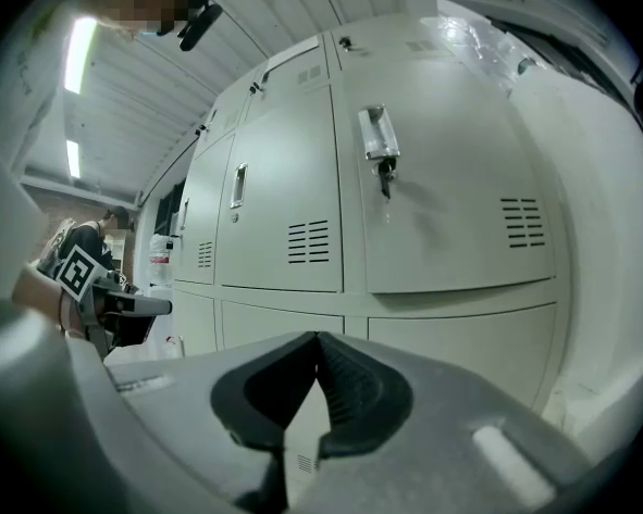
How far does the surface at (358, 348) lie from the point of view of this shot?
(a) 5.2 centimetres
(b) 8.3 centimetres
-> (b)
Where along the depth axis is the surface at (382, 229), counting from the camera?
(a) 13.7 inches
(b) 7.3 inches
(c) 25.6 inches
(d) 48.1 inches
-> (b)
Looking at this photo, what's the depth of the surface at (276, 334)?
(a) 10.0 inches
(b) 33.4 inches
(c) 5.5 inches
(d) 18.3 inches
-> (a)
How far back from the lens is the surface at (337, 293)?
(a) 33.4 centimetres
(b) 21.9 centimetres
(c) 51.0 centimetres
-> (b)
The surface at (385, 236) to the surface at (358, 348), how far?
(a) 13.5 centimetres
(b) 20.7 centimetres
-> (a)
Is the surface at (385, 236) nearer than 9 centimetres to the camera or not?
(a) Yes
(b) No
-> (b)
